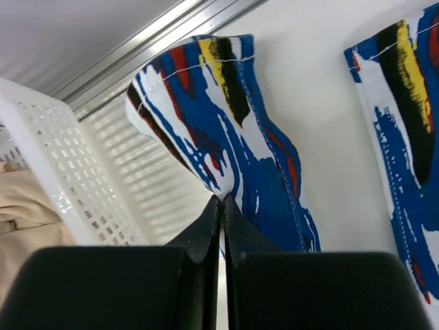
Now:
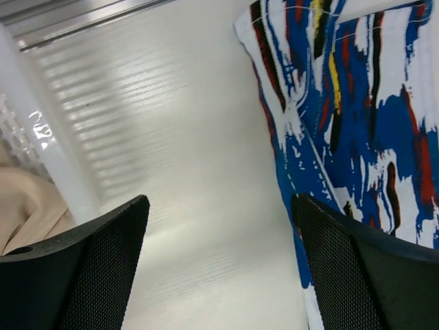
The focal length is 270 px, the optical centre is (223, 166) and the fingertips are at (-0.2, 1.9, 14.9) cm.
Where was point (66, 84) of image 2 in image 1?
[116, 142]
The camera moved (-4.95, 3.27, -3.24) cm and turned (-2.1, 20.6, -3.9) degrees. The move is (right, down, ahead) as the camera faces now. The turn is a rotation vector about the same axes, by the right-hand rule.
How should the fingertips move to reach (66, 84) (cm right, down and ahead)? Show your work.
Same point in image 1: (116, 142)
Lens distortion: small
Without the rotation = (116, 142) rotated by (2.1, -20.6, 3.9) degrees = (-20, 111)
Shift in x = -20 - 66 = -86 px
Pixels from centre = -20 - 223 = -243 px
Depth = (focal length * move right - pixels from centre * move ahead) / shift = (270 * (-4.95) - (-243) * (-3.24)) / (-86) = (-1336.5 - 787.32) / (-86) = -2123.82 / (-86) = 24.7 cm
Right of the camera: about -14.5 cm
Down from the camera: about -7.6 cm
Offset = (right, down, depth) - fingertips = (-14.5, -7.6, 24.7) - (-0.2, 1.9, 14.9) = (-14.3, -9.5, 9.8) cm
Is that point where the fingertips would close? no
